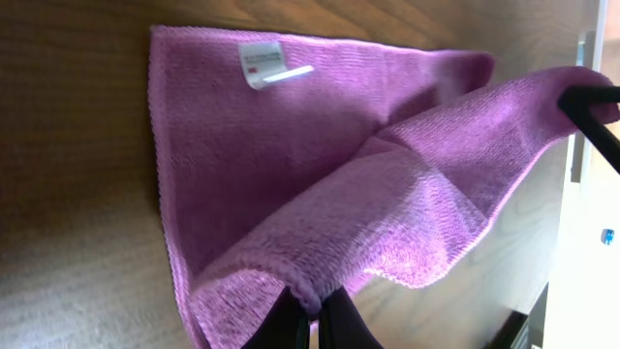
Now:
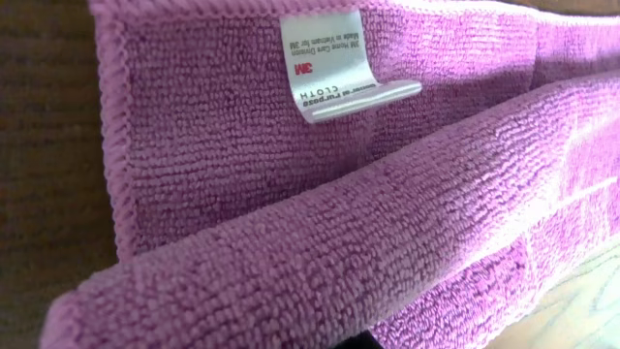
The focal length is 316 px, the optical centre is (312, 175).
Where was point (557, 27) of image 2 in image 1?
[398, 54]
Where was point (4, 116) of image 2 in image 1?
[95, 92]
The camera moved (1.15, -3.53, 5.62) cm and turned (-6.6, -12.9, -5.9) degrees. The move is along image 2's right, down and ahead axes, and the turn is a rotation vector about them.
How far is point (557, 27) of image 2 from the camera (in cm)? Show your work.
Same point in image 1: (398, 54)
Lens distortion: small
Corrected for the turn = (398, 54) rotated by (6.6, 12.9, 5.9) degrees = (505, 10)
Shift in x = 505 - 557 = -52 px
Pixels from centre = 505 - 312 = 193 px
Depth = (focal length * move right - pixels from centre * move ahead) / shift = (316 * 1.15 - 193 * 5.62) / (-52) = (363.4 - 1084.66) / (-52) = -721.26 / (-52) = 13.9 cm
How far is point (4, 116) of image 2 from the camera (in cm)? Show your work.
Same point in image 1: (95, 92)
Lens distortion: small
Corrected for the turn = (95, 92) rotated by (6.6, 12.9, 5.9) degrees = (191, 47)
Shift in x = 191 - 4 = 187 px
Pixels from centre = 191 - 312 = -121 px
Depth = (focal length * move right - pixels from centre * move ahead) / shift = (316 * 1.15 - (-121) * 5.62) / 187 = (363.4 - (-680.02)) / 187 = 1043.42 / 187 = 5.6 cm
